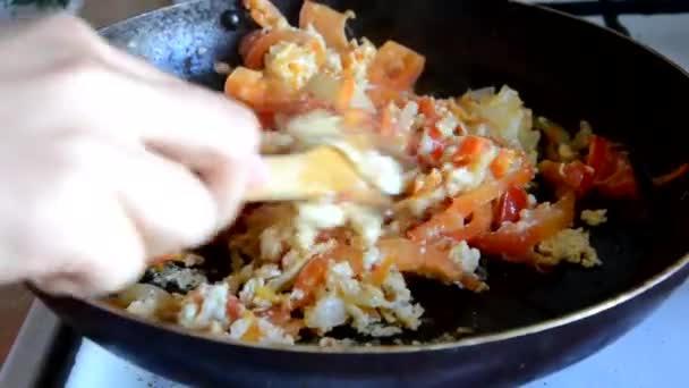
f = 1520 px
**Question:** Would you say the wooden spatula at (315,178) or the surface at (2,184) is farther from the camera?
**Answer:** The wooden spatula at (315,178).

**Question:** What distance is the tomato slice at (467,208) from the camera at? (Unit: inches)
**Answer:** 28.0 inches.

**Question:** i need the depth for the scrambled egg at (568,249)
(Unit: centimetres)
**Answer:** 70.1 centimetres.

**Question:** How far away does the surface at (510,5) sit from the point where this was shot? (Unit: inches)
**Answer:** 31.8 inches.

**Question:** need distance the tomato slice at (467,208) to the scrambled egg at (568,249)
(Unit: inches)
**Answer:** 2.0 inches.

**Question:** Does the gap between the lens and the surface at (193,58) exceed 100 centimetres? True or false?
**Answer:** False.

